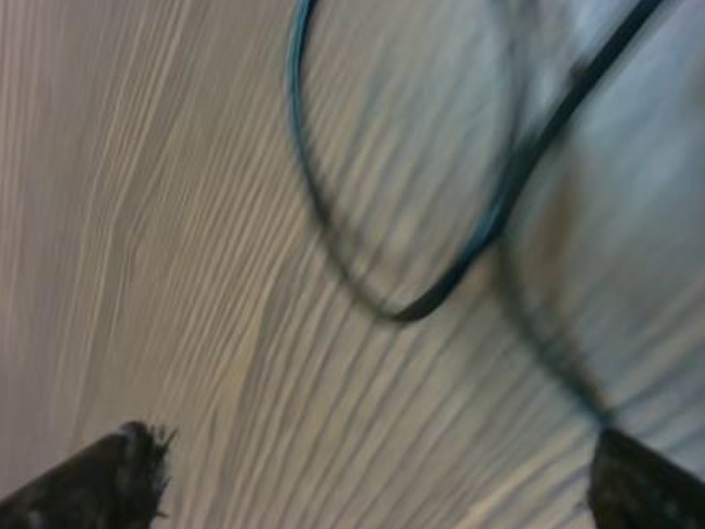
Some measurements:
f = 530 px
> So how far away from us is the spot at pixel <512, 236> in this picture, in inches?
approx. 6.5 in
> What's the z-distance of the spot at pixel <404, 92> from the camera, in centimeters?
approx. 17.3 cm
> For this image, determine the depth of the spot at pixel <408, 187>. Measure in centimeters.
approx. 18.1 cm
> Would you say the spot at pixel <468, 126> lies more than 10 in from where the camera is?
no
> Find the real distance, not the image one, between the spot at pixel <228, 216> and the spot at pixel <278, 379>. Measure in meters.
approx. 0.076 m
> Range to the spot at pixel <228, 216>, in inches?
approx. 9.2 in
